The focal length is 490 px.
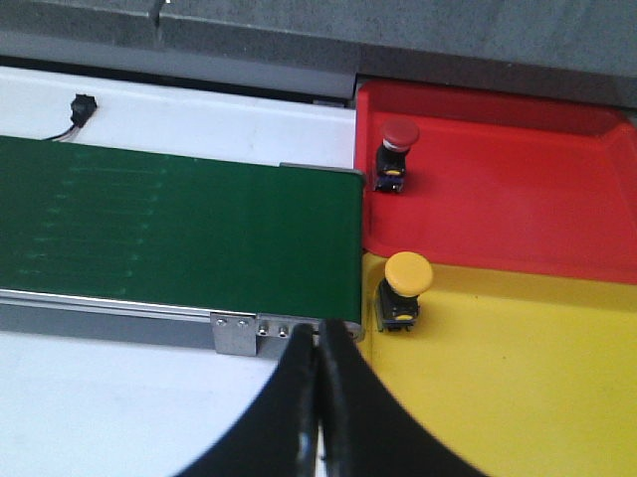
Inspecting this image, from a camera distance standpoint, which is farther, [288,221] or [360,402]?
[288,221]

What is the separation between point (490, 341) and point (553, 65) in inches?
12.10

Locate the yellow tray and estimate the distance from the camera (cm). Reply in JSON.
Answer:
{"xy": [528, 388], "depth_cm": 40.6}

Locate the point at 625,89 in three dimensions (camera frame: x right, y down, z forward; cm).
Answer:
(33.8, -14.9, 53.8)

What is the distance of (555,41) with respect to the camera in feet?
1.826

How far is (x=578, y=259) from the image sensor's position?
1.601ft

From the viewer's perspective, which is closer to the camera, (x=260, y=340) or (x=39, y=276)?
(x=39, y=276)

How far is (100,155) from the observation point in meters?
0.427

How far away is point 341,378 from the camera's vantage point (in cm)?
8.6

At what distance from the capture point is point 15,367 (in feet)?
1.270

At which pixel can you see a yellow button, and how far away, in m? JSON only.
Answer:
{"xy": [407, 273], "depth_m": 0.376}

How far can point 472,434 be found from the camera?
380 mm

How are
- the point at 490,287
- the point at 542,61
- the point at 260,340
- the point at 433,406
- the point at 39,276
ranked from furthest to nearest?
the point at 542,61 > the point at 490,287 > the point at 260,340 > the point at 433,406 > the point at 39,276

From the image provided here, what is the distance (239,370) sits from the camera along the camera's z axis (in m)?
0.400

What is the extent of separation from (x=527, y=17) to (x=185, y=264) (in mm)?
490

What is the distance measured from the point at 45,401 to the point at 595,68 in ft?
1.996

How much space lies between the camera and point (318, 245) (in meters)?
0.395

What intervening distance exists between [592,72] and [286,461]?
585mm

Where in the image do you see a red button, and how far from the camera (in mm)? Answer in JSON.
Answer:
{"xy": [400, 134], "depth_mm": 469}

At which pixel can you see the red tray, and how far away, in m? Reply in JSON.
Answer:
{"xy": [518, 199], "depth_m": 0.532}

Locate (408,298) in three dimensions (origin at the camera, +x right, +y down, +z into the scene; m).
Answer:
(0.073, 0.057, 0.387)
